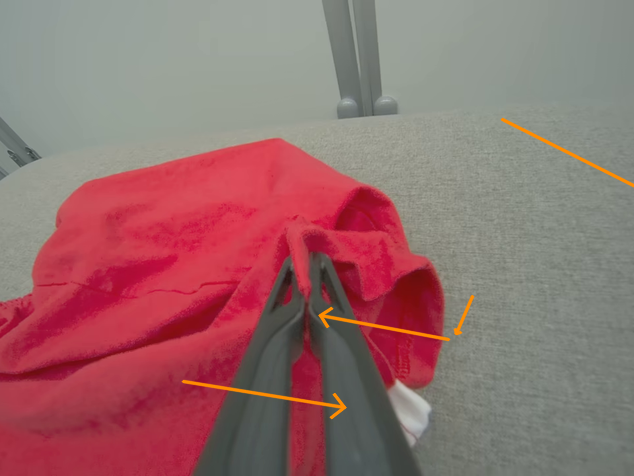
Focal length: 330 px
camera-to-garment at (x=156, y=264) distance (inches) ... 7
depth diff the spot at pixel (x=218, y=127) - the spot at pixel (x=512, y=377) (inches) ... 23
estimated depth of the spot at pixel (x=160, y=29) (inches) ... 23
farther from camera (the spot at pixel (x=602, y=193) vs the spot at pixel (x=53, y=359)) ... spot at pixel (x=602, y=193)
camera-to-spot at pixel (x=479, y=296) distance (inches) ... 6
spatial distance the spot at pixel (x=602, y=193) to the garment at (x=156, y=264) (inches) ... 10
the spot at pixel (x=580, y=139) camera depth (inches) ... 9
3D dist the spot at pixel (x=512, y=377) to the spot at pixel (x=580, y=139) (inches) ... 7
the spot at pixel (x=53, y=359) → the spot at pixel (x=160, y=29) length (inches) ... 25
